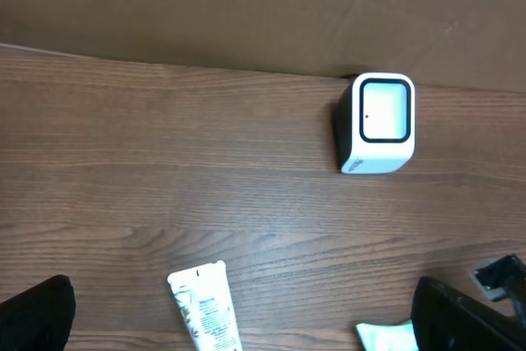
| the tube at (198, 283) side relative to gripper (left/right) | Left. |
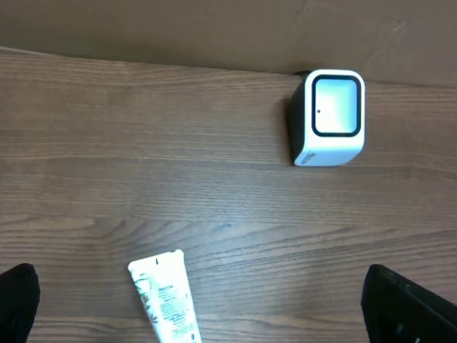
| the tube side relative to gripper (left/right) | Left. |
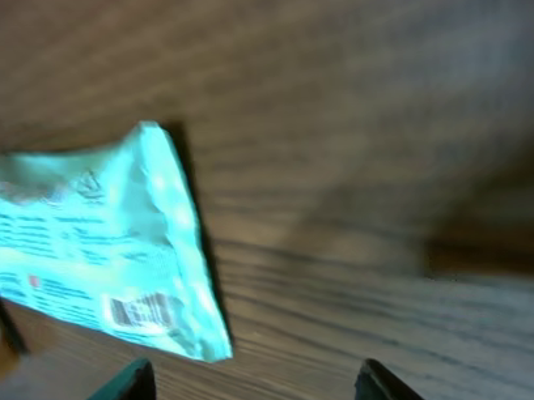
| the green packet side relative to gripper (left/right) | Left. |
